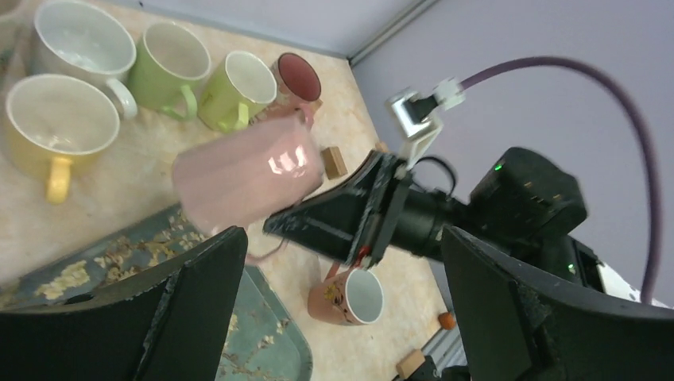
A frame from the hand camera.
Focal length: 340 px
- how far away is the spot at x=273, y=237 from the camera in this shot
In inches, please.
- 21.5in.
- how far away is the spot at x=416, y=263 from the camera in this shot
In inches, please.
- 31.8in.
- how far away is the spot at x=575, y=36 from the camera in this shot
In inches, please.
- 25.8in.
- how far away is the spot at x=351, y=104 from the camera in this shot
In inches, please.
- 33.6in.
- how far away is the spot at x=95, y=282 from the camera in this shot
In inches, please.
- 14.1in.
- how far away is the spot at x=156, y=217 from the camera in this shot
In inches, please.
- 16.6in.
